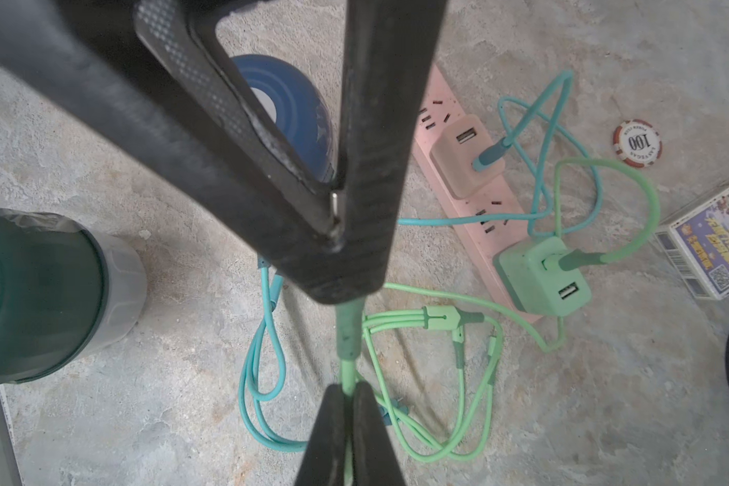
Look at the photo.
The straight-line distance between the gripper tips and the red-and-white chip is 14 in.
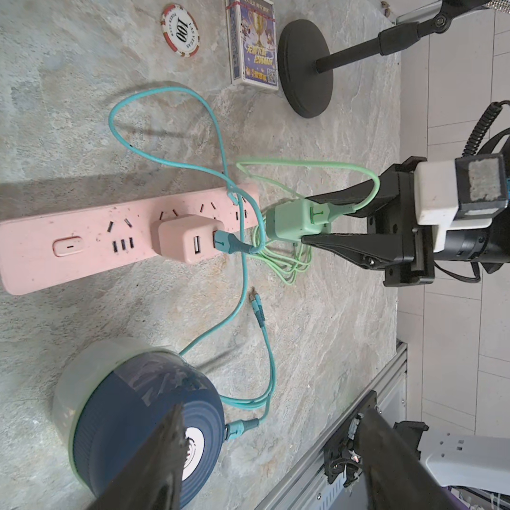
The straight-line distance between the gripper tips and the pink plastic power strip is 7 in.
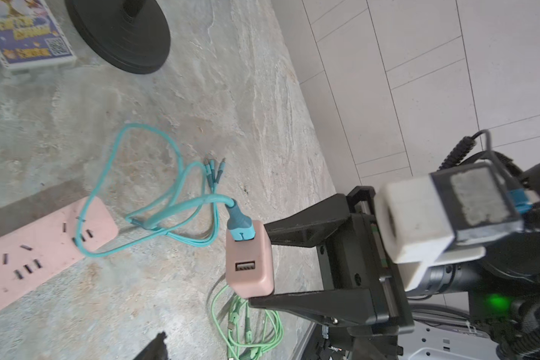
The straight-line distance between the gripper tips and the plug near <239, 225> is 3 in.
